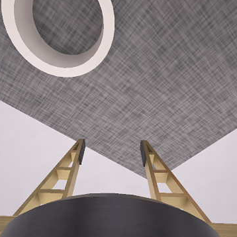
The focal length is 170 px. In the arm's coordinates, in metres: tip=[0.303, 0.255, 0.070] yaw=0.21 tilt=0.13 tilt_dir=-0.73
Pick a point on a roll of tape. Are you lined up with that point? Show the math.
Roll of tape: at (43, 51)
Spot straight below the gripper: (105, 69)
Gap right in the picture ~ -0.067 m
Gap up in the picture ~ 0.030 m
Picture right, in the arm's axes = (cos(yaw), sin(yaw)) = (cos(0.21), sin(0.21)) = (0.978, 0.208)
Picture up, in the arm's axes = (-sin(yaw), cos(yaw)) = (-0.208, 0.978)
Move = gap right * picture right + gap up * picture up = -0.067 * (0.978, 0.208) + 0.030 * (-0.208, 0.978) = (-0.072, 0.015) m
New position = tip + move = (0.303, 0.255) + (-0.072, 0.015) = (0.231, 0.270) m
Distance to move = sqrt((-0.072)**2 + 0.015**2) = 0.074 m
Lined up (within 0.02 m)? 0.074 >= 0.02, so no
